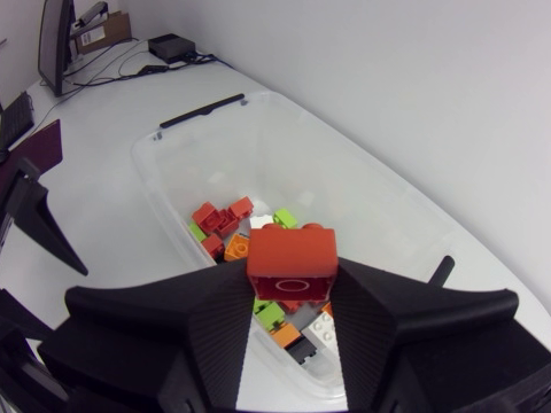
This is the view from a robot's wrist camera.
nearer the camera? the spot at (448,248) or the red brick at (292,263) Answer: The red brick at (292,263)
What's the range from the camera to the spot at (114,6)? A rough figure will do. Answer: Around 150 cm
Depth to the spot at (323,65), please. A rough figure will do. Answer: Around 51 cm
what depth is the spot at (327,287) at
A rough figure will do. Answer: Around 10 cm
